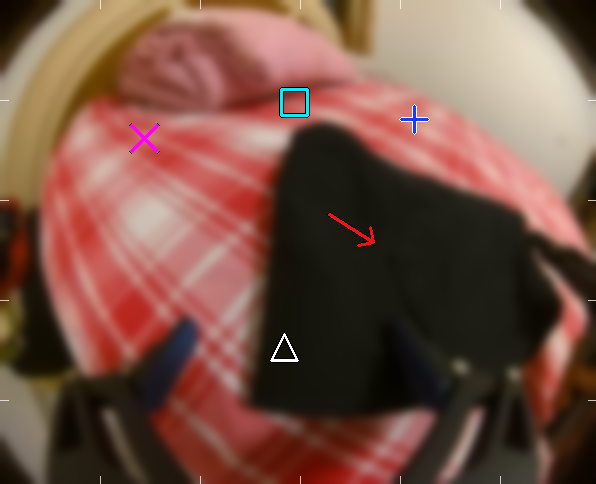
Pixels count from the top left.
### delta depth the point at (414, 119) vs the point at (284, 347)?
Around 321 millimeters deeper.

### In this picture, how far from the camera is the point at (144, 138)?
It's roughly 252 millimeters from the lens.

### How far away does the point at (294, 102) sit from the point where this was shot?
The depth is 365 millimeters.

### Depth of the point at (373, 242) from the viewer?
About 138 millimeters from the camera.

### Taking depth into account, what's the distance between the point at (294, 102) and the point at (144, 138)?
Around 276 millimeters, point to point.

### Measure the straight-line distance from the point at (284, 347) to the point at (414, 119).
Roughly 580 millimeters in a straight line.

